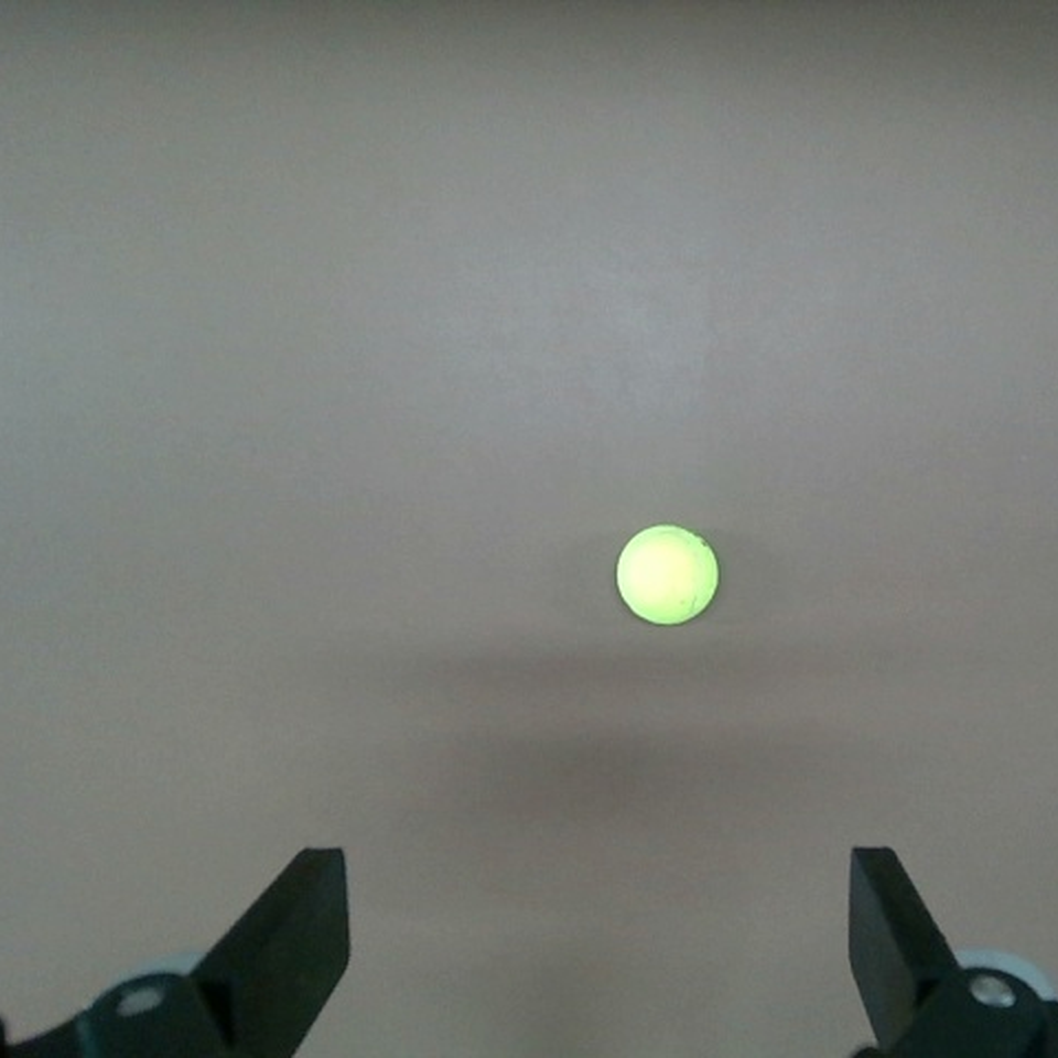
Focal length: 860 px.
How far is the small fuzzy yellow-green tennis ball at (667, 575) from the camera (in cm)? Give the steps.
Real span: about 6.5 cm
Edge pixels: (667, 525), (667, 624)
Span in pixels = 624 - 525 = 99 px
Depth = focal length * real span / span in pixels = 860 * 6.5 / 99 = 56.5 cm
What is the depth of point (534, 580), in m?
0.593
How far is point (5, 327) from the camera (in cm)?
57.0
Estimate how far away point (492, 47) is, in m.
0.557
